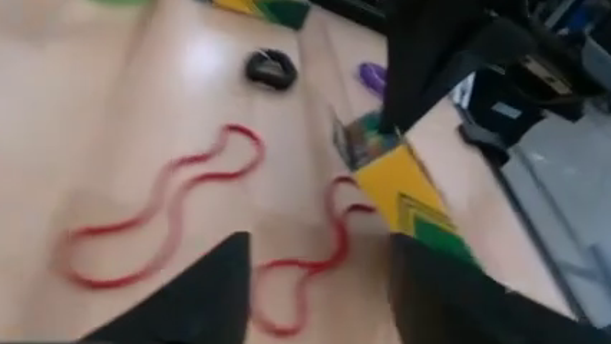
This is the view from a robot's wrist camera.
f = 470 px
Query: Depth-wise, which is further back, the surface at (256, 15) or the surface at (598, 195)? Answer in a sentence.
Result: When the surface at (256, 15) and the surface at (598, 195) are compared by camera distance, the farther is the surface at (598, 195).
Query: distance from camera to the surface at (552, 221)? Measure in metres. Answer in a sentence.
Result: The camera is separated from the surface at (552, 221) by 2.44 meters.
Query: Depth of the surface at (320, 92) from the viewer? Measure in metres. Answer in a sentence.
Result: The z-distance from the camera to the surface at (320, 92) is 0.39 meters.
